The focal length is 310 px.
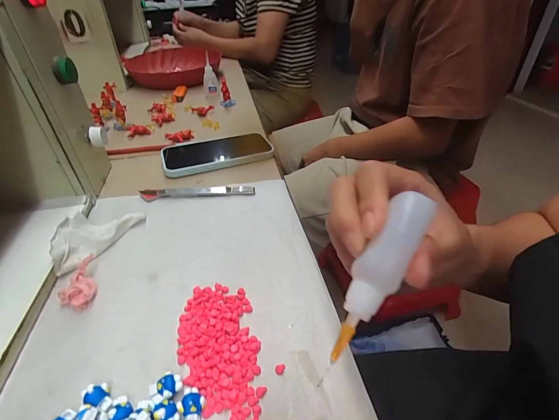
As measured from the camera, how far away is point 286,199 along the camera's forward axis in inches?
15.39

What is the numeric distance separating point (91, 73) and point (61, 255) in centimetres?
58.9

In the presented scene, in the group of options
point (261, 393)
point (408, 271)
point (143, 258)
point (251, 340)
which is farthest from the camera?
point (143, 258)

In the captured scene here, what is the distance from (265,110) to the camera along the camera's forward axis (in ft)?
3.59

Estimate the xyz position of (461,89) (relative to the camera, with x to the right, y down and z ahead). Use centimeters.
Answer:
(27.8, -18.3, 48.0)

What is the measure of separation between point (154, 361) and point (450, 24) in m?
0.57

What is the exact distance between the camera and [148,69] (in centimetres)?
87.0

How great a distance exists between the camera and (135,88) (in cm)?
78.0

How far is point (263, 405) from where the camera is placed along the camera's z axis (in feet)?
0.69

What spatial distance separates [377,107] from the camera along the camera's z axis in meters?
0.68

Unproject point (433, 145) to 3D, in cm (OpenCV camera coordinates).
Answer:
(28.0, -11.7, 57.2)

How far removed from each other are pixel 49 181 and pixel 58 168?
0.87 inches

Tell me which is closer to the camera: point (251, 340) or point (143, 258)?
point (251, 340)

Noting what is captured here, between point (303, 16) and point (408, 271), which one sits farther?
point (303, 16)

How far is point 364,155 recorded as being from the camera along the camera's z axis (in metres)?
0.68

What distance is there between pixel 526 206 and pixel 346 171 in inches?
81.99

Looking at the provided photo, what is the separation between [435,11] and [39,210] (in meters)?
0.59

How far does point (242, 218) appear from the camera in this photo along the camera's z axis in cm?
37.1

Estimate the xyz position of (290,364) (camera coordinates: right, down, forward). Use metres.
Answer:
(0.008, 0.114, 0.233)

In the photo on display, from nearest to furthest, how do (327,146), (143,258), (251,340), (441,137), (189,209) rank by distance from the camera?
1. (251,340)
2. (143,258)
3. (189,209)
4. (441,137)
5. (327,146)

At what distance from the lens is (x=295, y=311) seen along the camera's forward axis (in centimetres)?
26.5

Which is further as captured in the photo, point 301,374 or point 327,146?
point 327,146

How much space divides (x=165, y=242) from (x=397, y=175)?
25.5 cm
